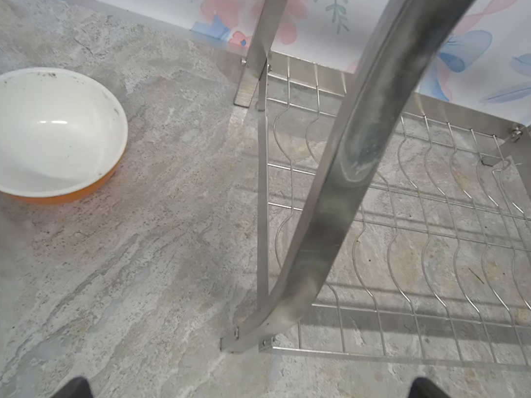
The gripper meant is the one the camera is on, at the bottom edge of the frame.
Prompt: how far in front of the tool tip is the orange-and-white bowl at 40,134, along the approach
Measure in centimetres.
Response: About 22.8 cm.

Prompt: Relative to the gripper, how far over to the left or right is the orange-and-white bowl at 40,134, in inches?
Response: Left 7.3 in.

